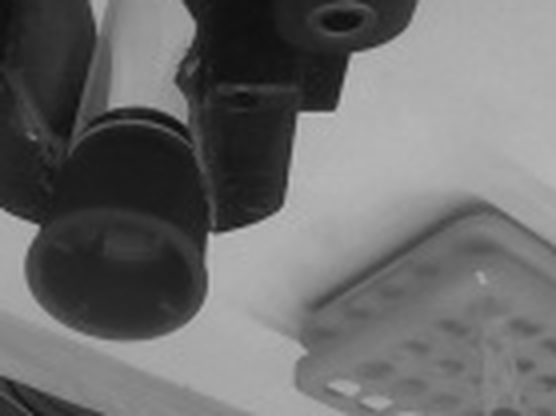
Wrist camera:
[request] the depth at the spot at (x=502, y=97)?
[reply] 343 mm
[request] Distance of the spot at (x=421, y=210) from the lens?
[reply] 393 mm
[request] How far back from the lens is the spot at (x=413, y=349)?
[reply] 400 mm
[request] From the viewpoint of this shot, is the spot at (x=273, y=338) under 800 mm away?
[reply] Yes
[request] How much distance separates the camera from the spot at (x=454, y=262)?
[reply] 384 mm
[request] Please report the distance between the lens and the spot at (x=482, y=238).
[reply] 373 mm
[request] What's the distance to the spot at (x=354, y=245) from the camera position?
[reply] 413 mm
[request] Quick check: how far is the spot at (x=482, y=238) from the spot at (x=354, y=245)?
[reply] 65 mm
